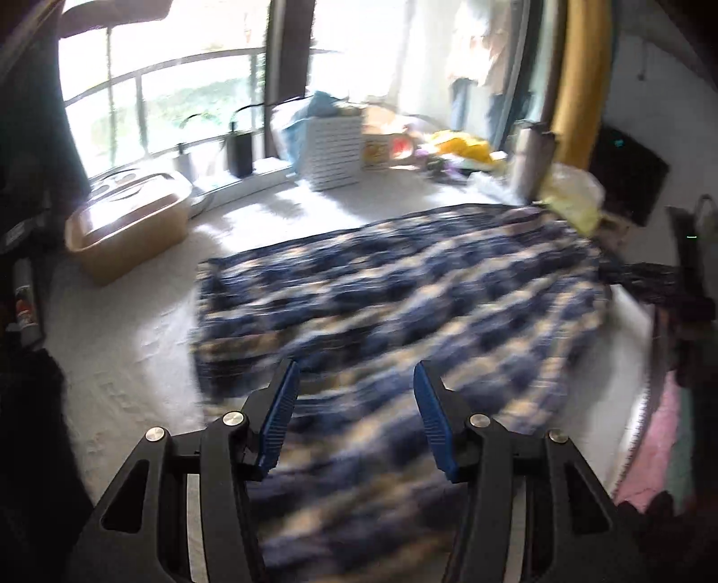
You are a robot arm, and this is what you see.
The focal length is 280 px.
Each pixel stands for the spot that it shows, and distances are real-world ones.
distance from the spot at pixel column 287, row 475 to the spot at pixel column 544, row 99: 965 millimetres
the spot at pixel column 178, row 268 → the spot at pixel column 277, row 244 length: 111 millimetres
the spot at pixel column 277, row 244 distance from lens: 264 millimetres
